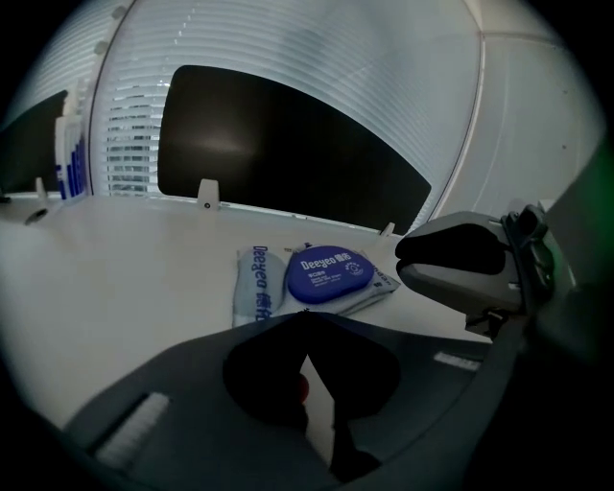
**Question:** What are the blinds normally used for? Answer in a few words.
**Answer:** Blocking light and giving privacy

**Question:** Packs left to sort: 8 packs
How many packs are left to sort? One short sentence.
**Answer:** There are 8 packs left to sort.

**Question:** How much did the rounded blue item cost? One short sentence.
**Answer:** I can't tell its price from the photo.

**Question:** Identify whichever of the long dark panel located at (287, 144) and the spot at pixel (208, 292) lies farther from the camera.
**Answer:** the long dark panel located at (287, 144)

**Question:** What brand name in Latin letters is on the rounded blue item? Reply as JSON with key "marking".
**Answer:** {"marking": "Deeyeo"}

